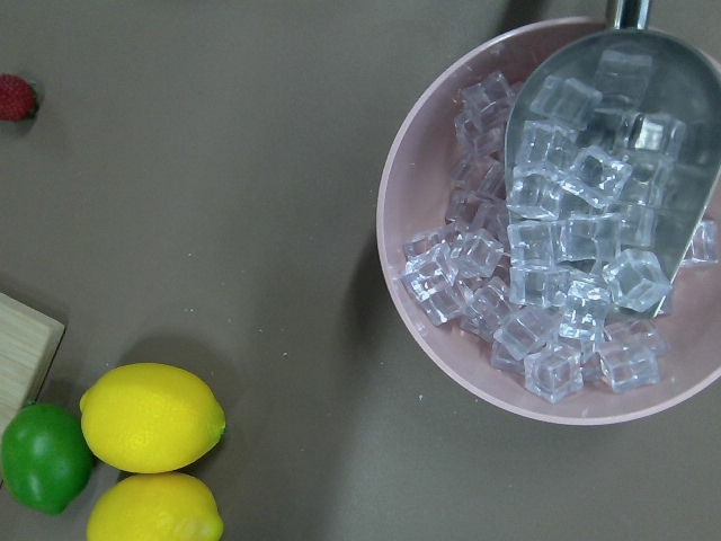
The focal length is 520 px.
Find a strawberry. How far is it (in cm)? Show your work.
Pixel: (18, 98)
Edge pixels: (19, 77), (19, 120)
Apparent size = 120 - 77 = 43 px
Real size ≈ 3.0 cm
Distance = focal length × real size / apparent size = 520 × 3.0 / 43 = 36.3 cm
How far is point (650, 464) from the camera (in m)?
0.35
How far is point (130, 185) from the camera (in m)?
0.38
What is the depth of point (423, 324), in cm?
28.1
